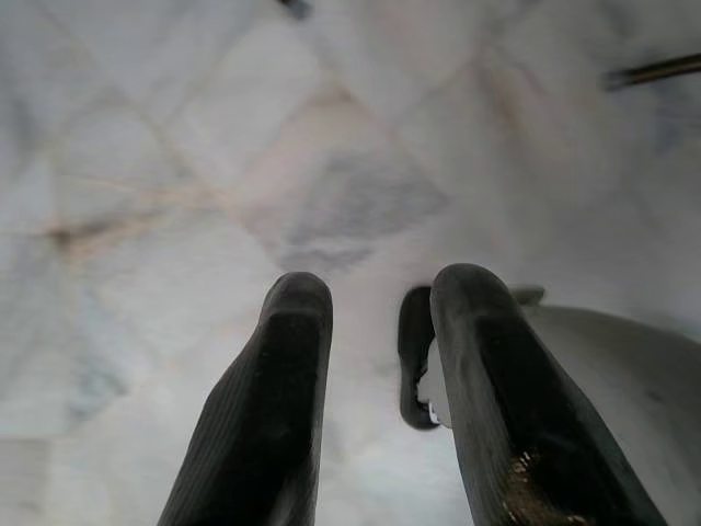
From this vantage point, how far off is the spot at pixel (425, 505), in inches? The spot at pixel (425, 505) has a depth from the camera of 24.7 inches.
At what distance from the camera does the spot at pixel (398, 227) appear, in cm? Relative to the camera, the spot at pixel (398, 227) sits at a depth of 64.2 centimeters.
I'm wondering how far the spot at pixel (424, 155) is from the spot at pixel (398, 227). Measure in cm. distance from the spot at pixel (398, 227) to the spot at pixel (424, 155) is roughly 11.1 centimeters
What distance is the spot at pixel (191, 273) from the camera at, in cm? Looking through the camera, the spot at pixel (191, 273) is about 66.3 centimeters away.
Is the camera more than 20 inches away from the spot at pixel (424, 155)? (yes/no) yes
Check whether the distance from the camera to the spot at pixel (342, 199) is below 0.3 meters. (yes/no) no
